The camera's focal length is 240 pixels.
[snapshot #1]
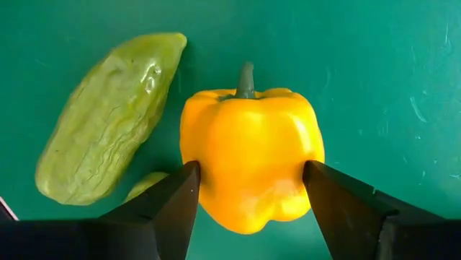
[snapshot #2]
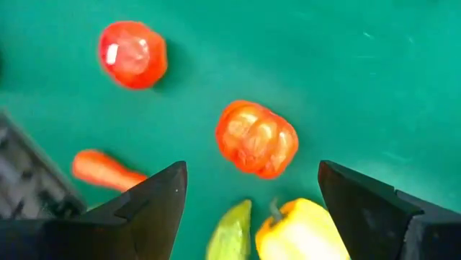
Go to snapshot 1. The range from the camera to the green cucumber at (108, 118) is 11.8 centimetres.
